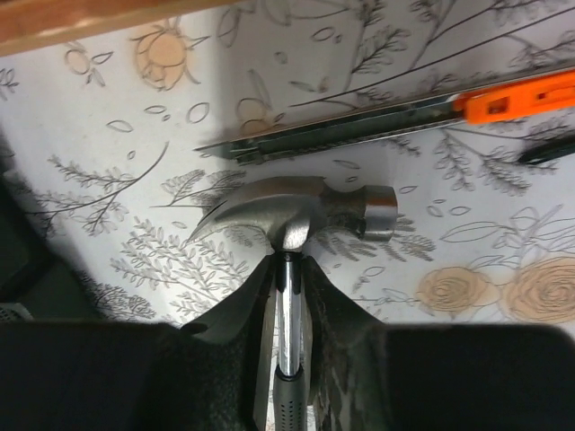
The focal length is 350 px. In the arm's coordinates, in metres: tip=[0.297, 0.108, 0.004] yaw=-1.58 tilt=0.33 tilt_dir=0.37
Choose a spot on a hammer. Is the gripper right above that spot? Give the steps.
Hammer: pixel (290, 208)
Where the gripper would land: (289, 263)
Gap right in the picture ≈ 0.002 m
Gap up in the picture ≈ 0.032 m
Picture right, in the arm's axes = (cos(yaw), sin(yaw)) = (cos(-1.58), sin(-1.58)) = (-0.009, -1.000)
Picture up, in the arm's axes = (-sin(yaw), cos(yaw)) = (1.000, -0.009)
Move = gap right × picture right + gap up × picture up = 0.002 × (-0.009, -1.000) + 0.032 × (1.000, -0.009) = (0.032, -0.002) m
Goal = tip + move = (0.297, 0.108) + (0.032, -0.002) = (0.329, 0.106) m
Distance to move = √(0.032² + (-0.002)²) = 0.032 m
Lined up (within 0.02 m)? 0.032 ≥ 0.02, so no
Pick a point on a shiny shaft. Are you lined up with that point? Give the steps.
Shiny shaft: pixel (288, 278)
Where the gripper would land: (289, 263)
Gap right in the picture ≈ 0.002 m
Gap up in the picture ≈ 0.003 m
Picture right, in the arm's axes = (cos(yaw), sin(yaw)) = (cos(-1.58), sin(-1.58)) = (-0.009, -1.000)
Picture up, in the arm's axes = (-sin(yaw), cos(yaw)) = (1.000, -0.009)
Move = gap right × picture right + gap up × picture up = 0.002 × (-0.009, -1.000) + 0.003 × (1.000, -0.009) = (0.003, -0.002) m
Goal = tip + move = (0.297, 0.108) + (0.003, -0.002) = (0.300, 0.106) m
Distance to move = √(0.003² + (-0.002)²) = 0.004 m
Lined up (within 0.02 m)? 0.004 < 0.02, so yes
